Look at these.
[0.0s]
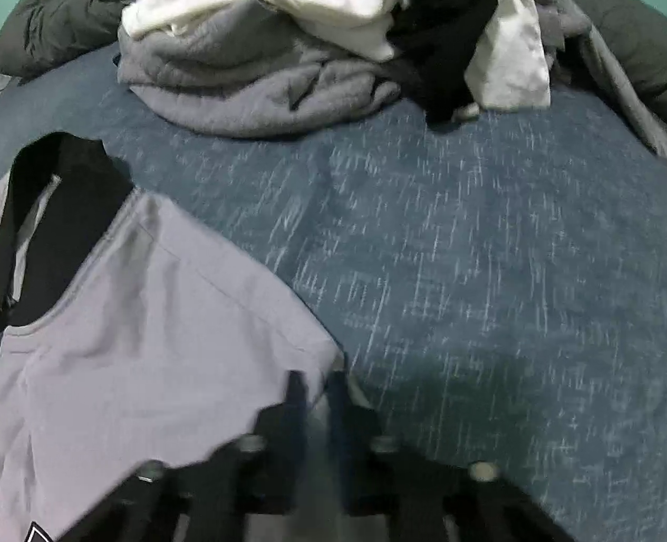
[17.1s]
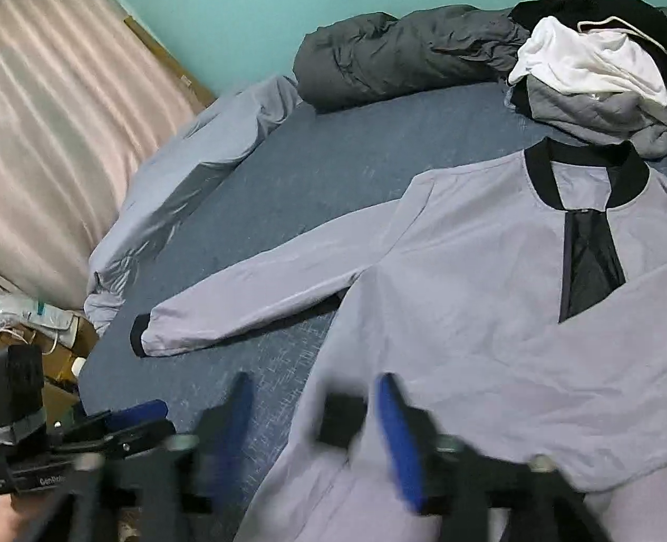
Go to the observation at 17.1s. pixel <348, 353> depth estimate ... 33 centimetres
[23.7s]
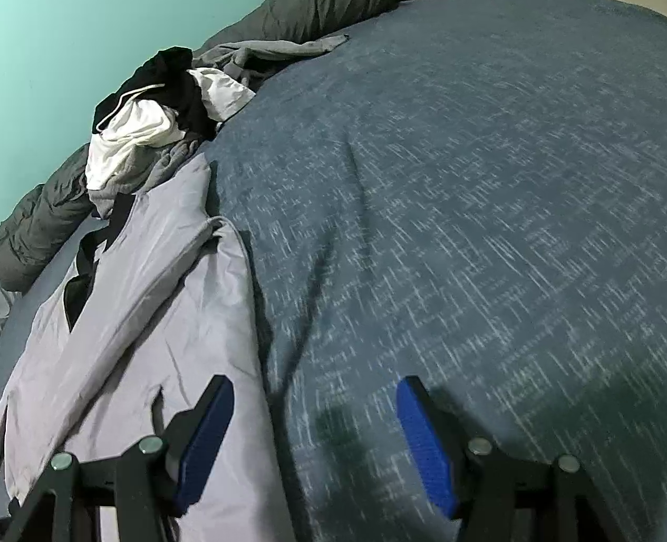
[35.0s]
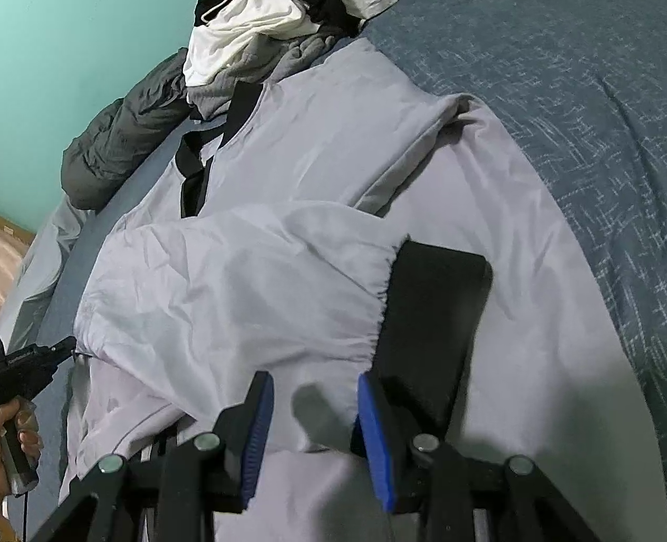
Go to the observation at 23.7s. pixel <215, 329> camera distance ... 21 centimetres
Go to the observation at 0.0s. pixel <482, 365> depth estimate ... 14 centimetres
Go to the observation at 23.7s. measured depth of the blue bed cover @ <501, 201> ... 17 centimetres
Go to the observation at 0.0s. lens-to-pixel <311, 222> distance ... 18 centimetres
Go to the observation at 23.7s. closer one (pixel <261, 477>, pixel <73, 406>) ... Pixel <261, 477>
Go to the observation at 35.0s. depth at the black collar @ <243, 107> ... 38 centimetres
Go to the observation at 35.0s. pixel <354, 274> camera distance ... 15 centimetres
